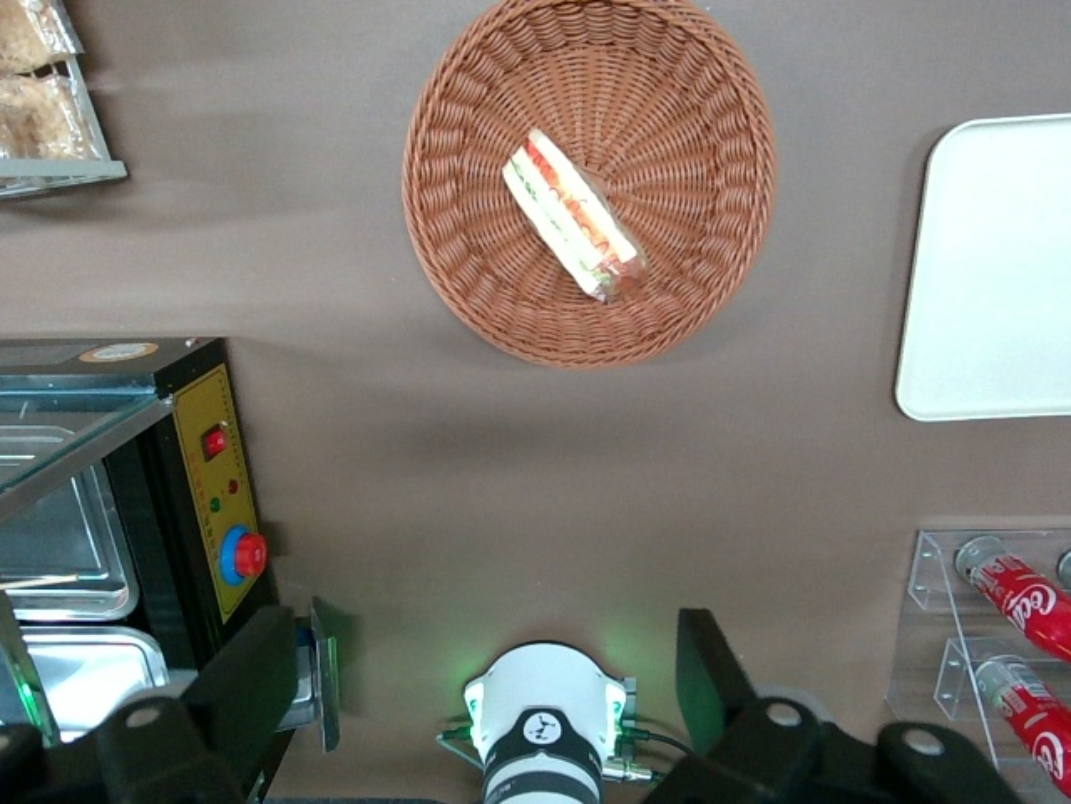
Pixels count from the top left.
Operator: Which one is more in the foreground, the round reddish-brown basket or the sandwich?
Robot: sandwich
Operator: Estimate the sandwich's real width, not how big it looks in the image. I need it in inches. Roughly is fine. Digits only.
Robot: 2
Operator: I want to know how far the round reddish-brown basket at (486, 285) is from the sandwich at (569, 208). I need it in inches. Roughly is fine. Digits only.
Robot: 5
